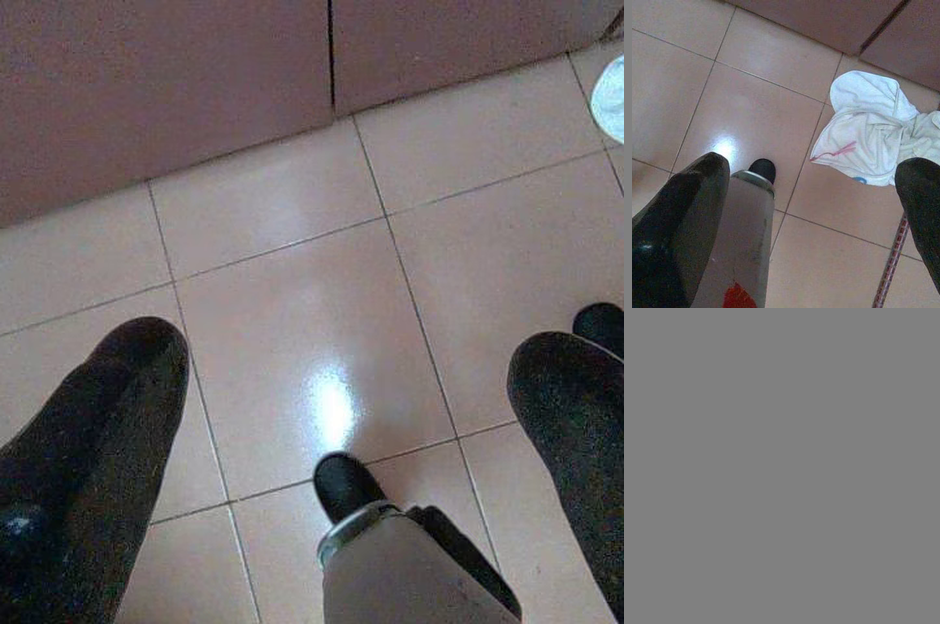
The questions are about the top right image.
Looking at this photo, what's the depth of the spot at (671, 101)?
25 in
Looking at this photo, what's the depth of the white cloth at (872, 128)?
26 in
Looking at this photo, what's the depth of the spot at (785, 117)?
26 in
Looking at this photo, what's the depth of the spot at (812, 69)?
26 in
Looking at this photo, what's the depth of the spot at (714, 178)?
3 in
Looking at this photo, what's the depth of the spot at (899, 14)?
18 in
